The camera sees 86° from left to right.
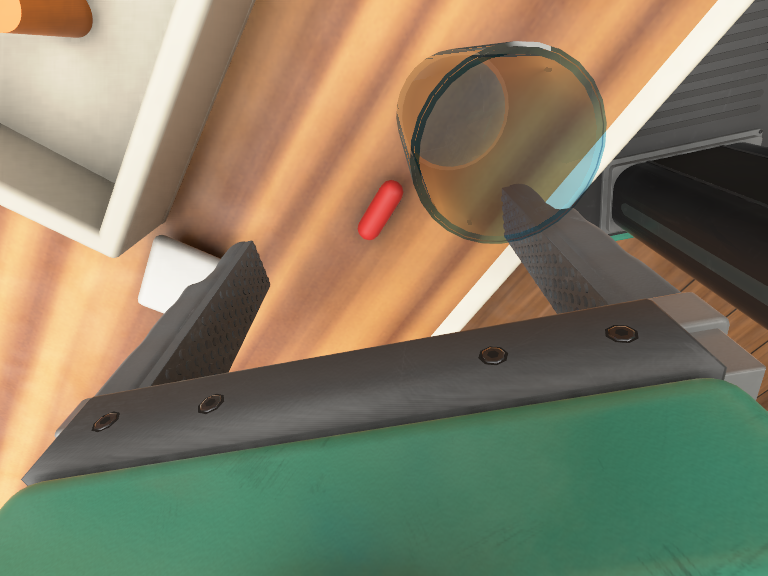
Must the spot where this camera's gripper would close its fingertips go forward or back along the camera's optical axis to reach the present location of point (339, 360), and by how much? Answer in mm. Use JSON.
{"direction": "back", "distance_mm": 108}

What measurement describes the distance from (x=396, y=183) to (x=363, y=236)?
3.1 cm

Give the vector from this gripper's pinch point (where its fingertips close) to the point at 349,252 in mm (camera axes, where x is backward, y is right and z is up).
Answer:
(-39, -17, -3)

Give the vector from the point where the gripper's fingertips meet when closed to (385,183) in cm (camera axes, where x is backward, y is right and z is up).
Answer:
(-1.3, 0.3, 2.8)

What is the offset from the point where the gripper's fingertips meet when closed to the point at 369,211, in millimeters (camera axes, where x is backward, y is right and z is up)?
(-18, -5, 16)

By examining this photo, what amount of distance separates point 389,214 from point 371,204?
0.033 ft

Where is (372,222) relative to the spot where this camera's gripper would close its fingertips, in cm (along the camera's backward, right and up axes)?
(-1.8, -0.4, 1.0)

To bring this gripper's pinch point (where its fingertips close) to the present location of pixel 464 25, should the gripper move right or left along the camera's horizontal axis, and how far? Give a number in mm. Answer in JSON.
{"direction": "right", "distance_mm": 36}

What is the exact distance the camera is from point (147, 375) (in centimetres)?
10.7

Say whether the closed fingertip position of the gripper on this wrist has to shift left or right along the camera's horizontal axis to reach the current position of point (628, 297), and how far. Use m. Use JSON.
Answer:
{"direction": "right", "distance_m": 0.056}

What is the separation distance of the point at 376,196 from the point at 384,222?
0.013 metres

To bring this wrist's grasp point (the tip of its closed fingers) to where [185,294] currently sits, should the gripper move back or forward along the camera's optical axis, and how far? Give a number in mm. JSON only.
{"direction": "back", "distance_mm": 39}

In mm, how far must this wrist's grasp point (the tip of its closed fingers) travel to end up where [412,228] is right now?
38

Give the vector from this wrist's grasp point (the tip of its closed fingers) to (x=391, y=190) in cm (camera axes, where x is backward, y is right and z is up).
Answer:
(-1.1, 0.6, 2.5)

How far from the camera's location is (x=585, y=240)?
0.116 metres

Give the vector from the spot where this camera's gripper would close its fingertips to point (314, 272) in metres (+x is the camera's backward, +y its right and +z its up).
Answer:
(-0.045, -0.037, -0.013)

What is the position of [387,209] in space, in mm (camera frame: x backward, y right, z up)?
(-200, 2, 38)

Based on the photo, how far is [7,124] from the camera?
184 millimetres

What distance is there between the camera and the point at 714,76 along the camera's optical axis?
62.8cm

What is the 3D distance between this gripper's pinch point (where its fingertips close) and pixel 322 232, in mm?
46
